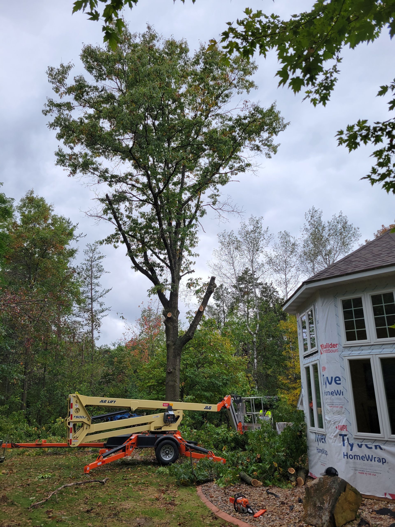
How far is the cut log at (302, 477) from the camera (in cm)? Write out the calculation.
Endpoints: (303, 468), (298, 485)
Physical size ≈ 37.5 cm
Size in pixels = √((303 - 298)² + (485 - 468)²) = 18 px
Focal length ≈ 360 px
Distance from the camera = focal length · physical size / size in pixels = 360 · 37.5 / 18 = 750.0 cm
